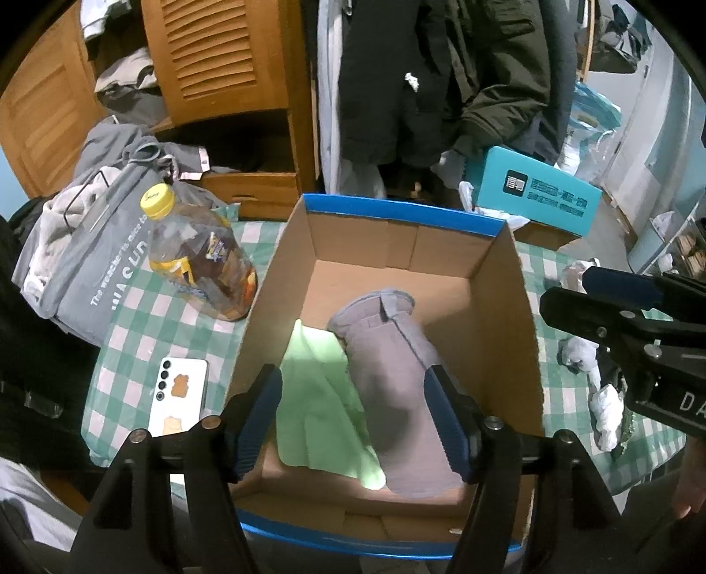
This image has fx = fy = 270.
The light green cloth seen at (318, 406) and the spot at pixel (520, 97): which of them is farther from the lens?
the spot at pixel (520, 97)
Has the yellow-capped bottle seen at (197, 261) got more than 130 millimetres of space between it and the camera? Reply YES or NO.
YES
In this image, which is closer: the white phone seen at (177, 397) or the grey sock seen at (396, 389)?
the grey sock
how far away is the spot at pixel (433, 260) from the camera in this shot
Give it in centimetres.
approx. 32.4 centimetres
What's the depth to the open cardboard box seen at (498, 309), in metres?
approx. 0.252 metres
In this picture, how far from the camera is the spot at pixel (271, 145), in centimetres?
approx. 95.2 centimetres
